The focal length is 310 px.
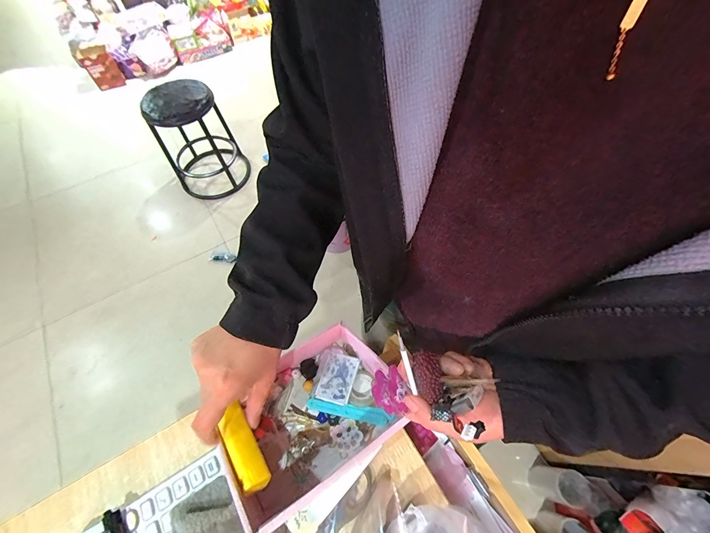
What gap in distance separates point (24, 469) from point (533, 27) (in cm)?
190.2

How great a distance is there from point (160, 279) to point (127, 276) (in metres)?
0.178

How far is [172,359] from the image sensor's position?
4.141 feet

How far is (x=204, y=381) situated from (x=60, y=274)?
1631mm

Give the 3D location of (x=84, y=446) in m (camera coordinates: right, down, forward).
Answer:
(-1.034, 0.690, 1.191)

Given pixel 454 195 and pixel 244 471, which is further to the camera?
pixel 244 471

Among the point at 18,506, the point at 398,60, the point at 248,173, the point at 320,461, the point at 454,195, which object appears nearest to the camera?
the point at 398,60

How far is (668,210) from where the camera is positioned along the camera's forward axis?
132 millimetres

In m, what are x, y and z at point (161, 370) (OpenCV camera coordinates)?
(-0.772, 0.413, 1.243)

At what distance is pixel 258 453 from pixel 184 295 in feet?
4.093

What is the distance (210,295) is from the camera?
1373 mm

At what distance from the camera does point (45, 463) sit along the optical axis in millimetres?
1216

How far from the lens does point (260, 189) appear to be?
0.333m

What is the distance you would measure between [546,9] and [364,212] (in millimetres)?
210

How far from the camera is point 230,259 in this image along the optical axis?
4.841 ft

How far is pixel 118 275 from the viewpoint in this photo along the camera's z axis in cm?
142.8

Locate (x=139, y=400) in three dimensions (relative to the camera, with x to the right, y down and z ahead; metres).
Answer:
(-0.845, 0.525, 1.220)

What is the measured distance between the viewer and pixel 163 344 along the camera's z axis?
4.150 ft

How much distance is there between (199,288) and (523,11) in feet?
4.832

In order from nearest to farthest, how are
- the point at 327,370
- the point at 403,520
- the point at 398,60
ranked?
the point at 398,60 → the point at 403,520 → the point at 327,370

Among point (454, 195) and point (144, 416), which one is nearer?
point (454, 195)

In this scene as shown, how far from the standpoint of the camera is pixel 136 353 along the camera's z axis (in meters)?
1.232
